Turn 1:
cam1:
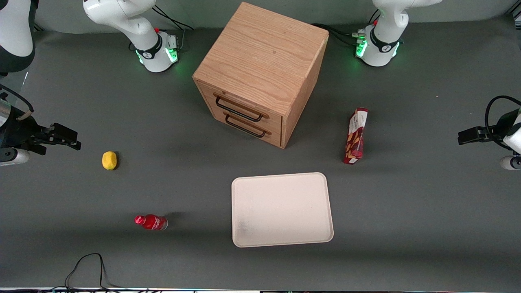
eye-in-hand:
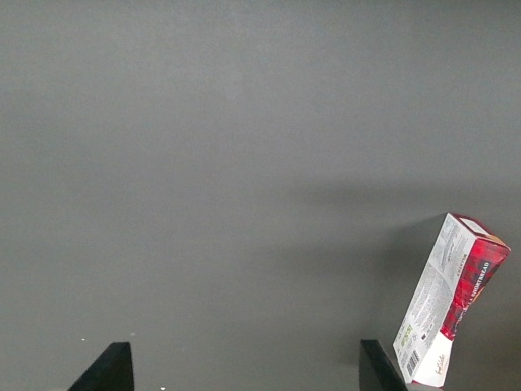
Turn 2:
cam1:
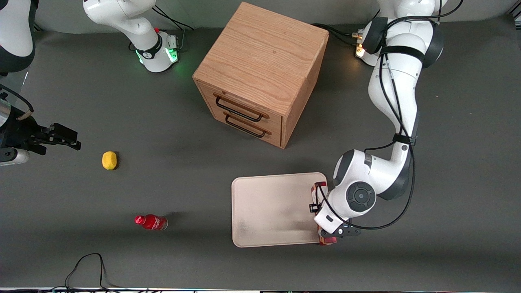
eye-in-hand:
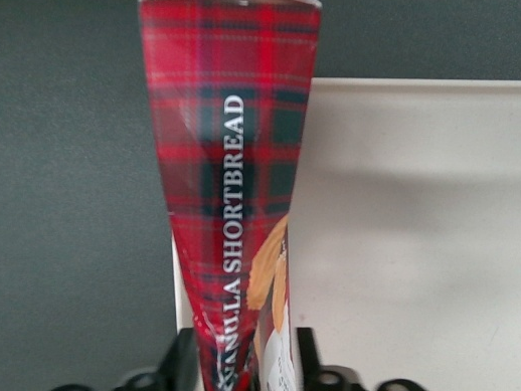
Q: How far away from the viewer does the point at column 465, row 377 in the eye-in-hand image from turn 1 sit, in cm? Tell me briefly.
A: Somewhere near 56.3cm.
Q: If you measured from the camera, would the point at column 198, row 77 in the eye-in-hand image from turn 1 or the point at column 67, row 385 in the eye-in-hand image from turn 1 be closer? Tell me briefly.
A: The point at column 198, row 77 in the eye-in-hand image from turn 1 is closer.
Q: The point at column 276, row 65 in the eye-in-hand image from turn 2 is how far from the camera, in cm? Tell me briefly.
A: It's roughly 8.6cm from the lens.
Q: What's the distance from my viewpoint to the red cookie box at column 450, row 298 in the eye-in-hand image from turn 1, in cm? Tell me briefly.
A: 43.8cm from the camera.
